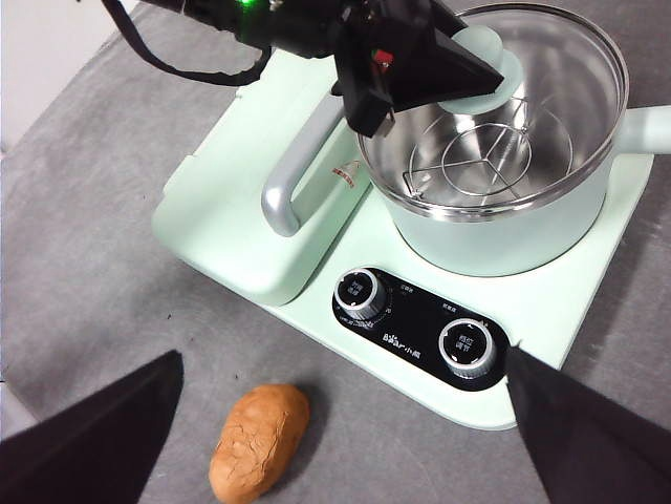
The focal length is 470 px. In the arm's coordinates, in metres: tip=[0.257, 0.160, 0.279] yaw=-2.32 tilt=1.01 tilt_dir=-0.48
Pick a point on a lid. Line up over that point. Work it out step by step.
Lid: at (451, 167)
Where the gripper would land: (487, 487)
Offset right in the picture: about 0.022 m (as if seen from straight overhead; perspective puts the point's pixel left of the landing spot)
Offset up in the picture: about 0.173 m
Picture right, in the arm's axes = (cos(yaw), sin(yaw)) = (cos(-2.32), sin(-2.32)) = (-0.681, -0.732)
Picture up, in the arm's axes = (-sin(yaw), cos(yaw)) = (0.732, -0.681)
Move = offset right * picture right + offset up * picture up = 0.022 * (-0.681, -0.732) + 0.173 * (0.732, -0.681) = (0.112, -0.134) m
Goal = tip + move = (0.257, 0.160) + (0.112, -0.134) = (0.369, 0.026) m
Length of the move = sqrt(0.112^2 + (-0.134)^2) = 0.175 m
Lined up before moving (within 0.02 m)? 0.175 >= 0.02, so no
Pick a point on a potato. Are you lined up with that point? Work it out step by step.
Potato: at (266, 422)
Where the gripper would land: (487, 487)
Offset right in the picture: about -0.144 m
Offset up in the picture: about 0.042 m
Picture right, in the arm's axes = (cos(yaw), sin(yaw)) = (cos(-2.32), sin(-2.32)) = (-0.681, -0.732)
Picture up, in the arm's axes = (-sin(yaw), cos(yaw)) = (0.732, -0.681)
Move = offset right * picture right + offset up * picture up = -0.144 * (-0.681, -0.732) + 0.042 * (0.732, -0.681) = (0.129, 0.077) m
Goal = tip + move = (0.257, 0.160) + (0.129, 0.077) = (0.386, 0.237) m
Length of the move = sqrt(0.129^2 + 0.077^2) = 0.150 m
Lined up (within 0.02 m)? 0.150 >= 0.02, so no
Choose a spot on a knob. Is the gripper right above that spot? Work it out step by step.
Knob: at (467, 347)
Where the gripper would land: (487, 487)
Offset right in the picture: about 0.010 m (as if seen from straight overhead; perspective puts the point's pixel left of the landing spot)
Offset up in the picture: about 0.069 m
Picture right, in the arm's axes = (cos(yaw), sin(yaw)) = (cos(-2.32), sin(-2.32)) = (-0.681, -0.732)
Picture up, in the arm's axes = (-sin(yaw), cos(yaw)) = (0.732, -0.681)
Move = offset right * picture right + offset up * picture up = 0.010 * (-0.681, -0.732) + 0.069 * (0.732, -0.681) = (0.044, -0.054) m
Goal = tip + move = (0.257, 0.160) + (0.044, -0.054) = (0.301, 0.106) m
Length of the move = sqrt(0.044^2 + (-0.054)^2) = 0.070 m
Lined up (within 0.02 m)? 0.070 >= 0.02, so no
